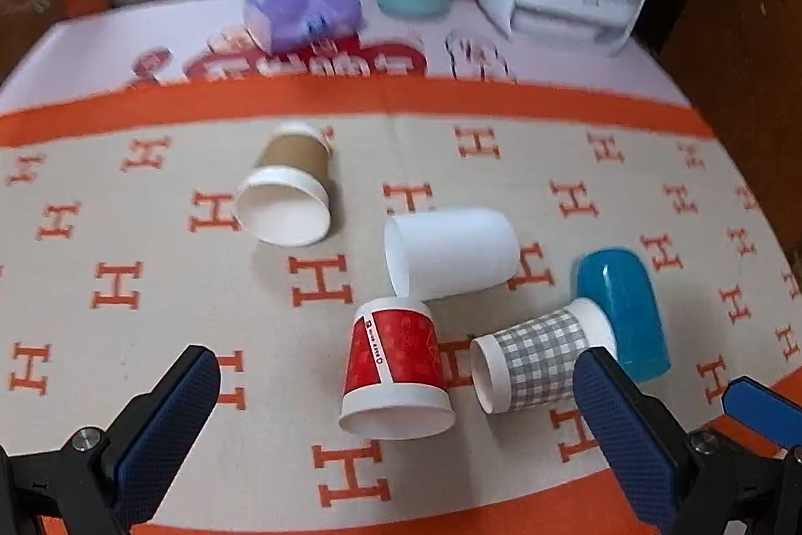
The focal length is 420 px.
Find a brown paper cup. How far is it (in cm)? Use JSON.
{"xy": [284, 195], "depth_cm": 30.8}
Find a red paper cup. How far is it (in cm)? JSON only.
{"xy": [395, 396], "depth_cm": 21.7}
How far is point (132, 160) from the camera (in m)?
0.371
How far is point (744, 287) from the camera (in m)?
0.372
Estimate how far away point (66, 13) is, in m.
0.530
